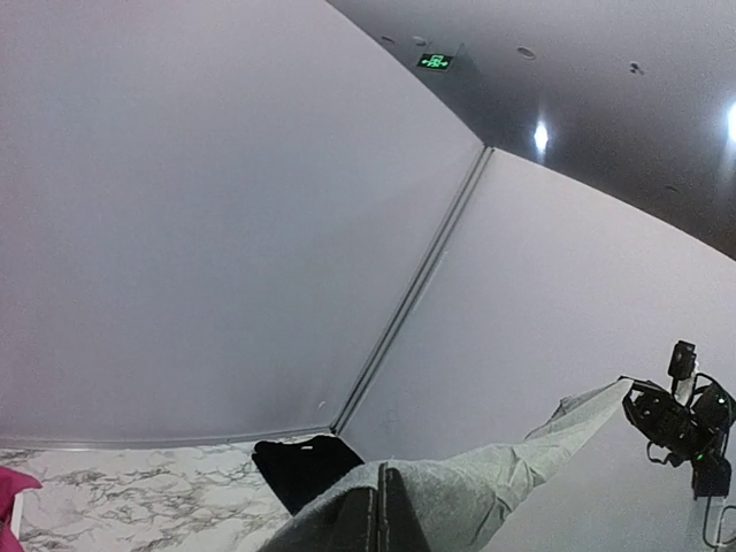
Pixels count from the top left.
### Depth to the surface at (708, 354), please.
Around 22.6 in.

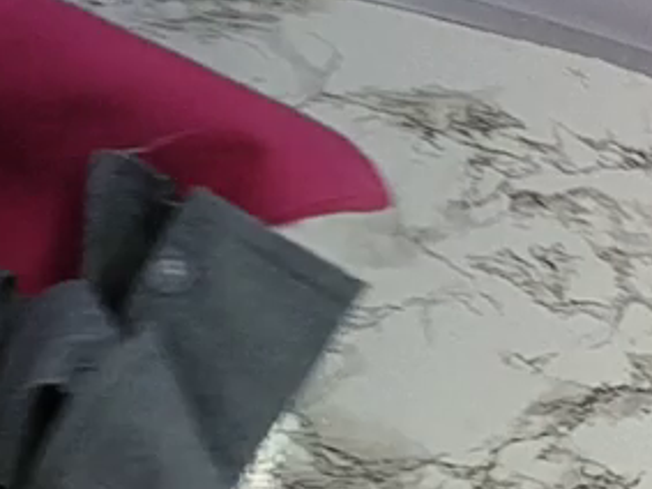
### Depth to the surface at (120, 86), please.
Around 8.6 in.

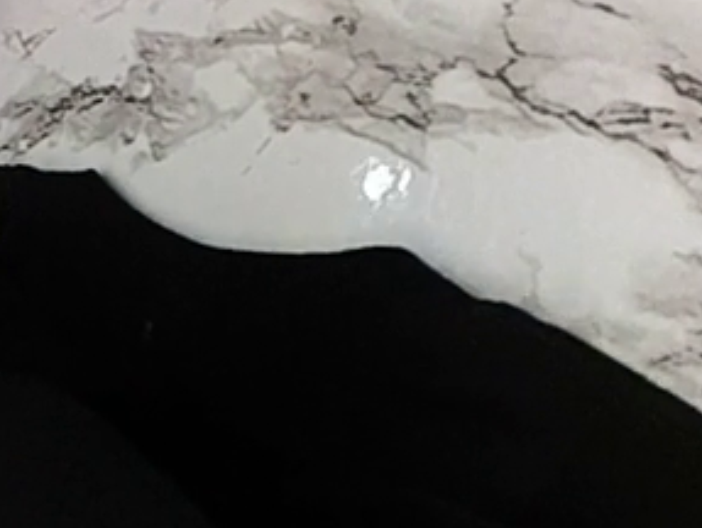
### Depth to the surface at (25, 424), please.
Around 6.5 in.

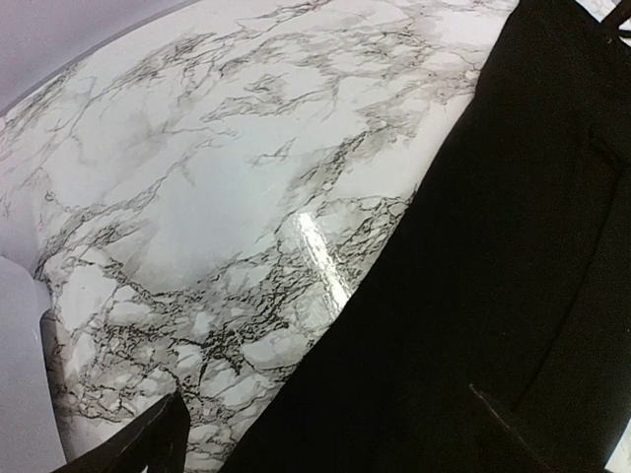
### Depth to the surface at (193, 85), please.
Around 9.3 in.

